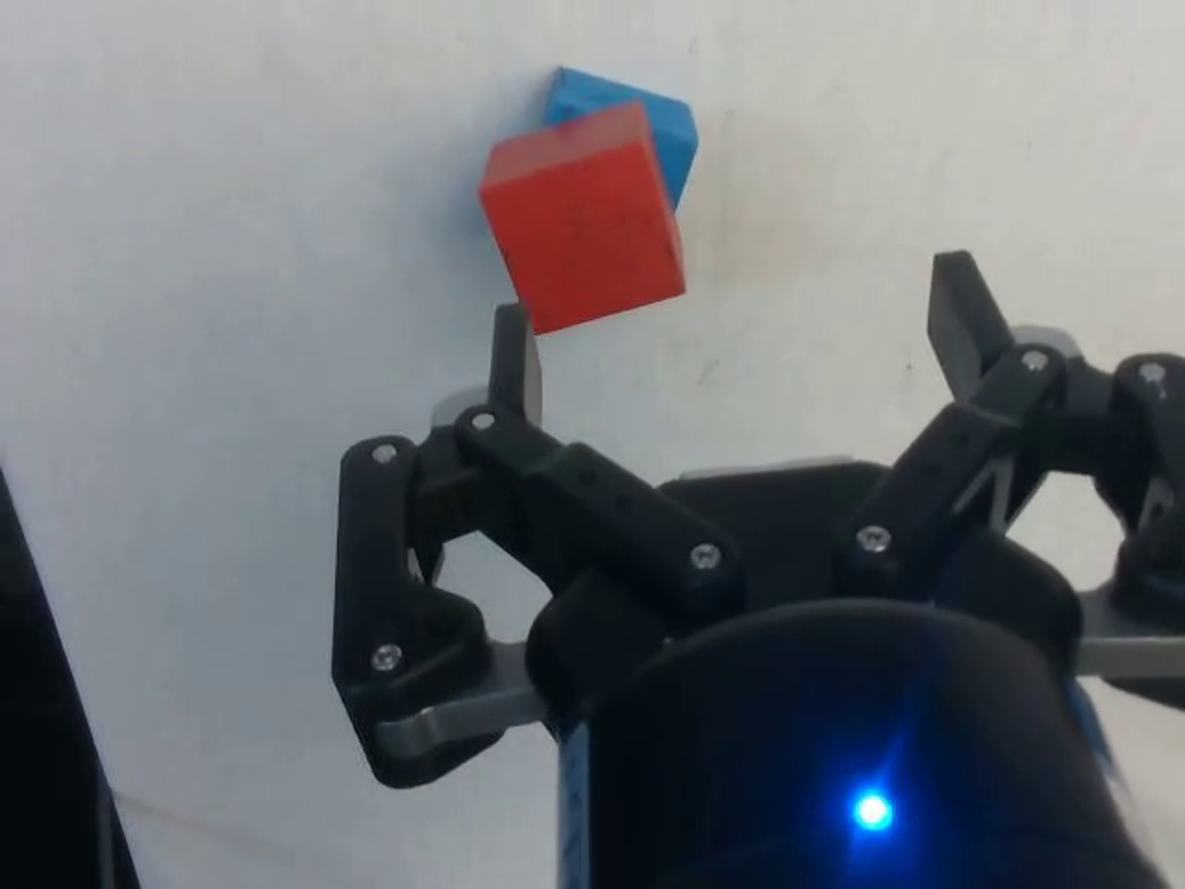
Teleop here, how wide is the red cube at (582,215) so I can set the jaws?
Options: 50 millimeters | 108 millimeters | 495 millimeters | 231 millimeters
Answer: 50 millimeters
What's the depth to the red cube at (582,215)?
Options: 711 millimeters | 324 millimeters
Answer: 324 millimeters
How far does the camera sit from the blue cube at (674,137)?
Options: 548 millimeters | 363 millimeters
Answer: 363 millimeters
